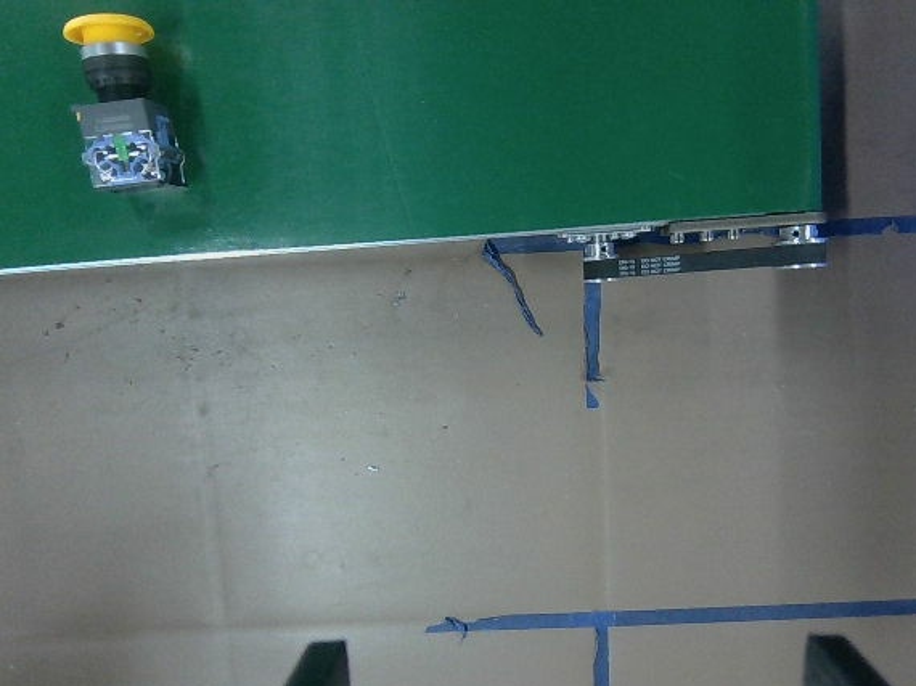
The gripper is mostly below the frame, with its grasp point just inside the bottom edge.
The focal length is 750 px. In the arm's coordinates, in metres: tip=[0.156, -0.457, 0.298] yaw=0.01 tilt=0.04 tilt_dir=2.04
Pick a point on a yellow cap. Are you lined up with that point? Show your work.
Yellow cap: pixel (98, 28)
Where the gripper would land: (547, 442)
Gap right in the image ~ -0.212 m
Gap up in the image ~ 0.219 m
Image right, in the arm's axes = (cos(yaw), sin(yaw)) = (cos(0.01), sin(0.01)) = (1.000, 0.010)
Image up, in the arm's axes = (-sin(yaw), cos(yaw)) = (-0.010, 1.000)
Move = gap right * image right + gap up * image up = -0.212 * (1.000, 0.010) + 0.219 * (-0.010, 1.000) = (-0.214, 0.217) m
New position = tip + move = (0.156, -0.457) + (-0.214, 0.217) = (-0.058, -0.240) m
Distance to move = sqrt((-0.214)**2 + 0.217**2) = 0.305 m
Lined up (within 0.02 m)? 0.305 >= 0.02, so no
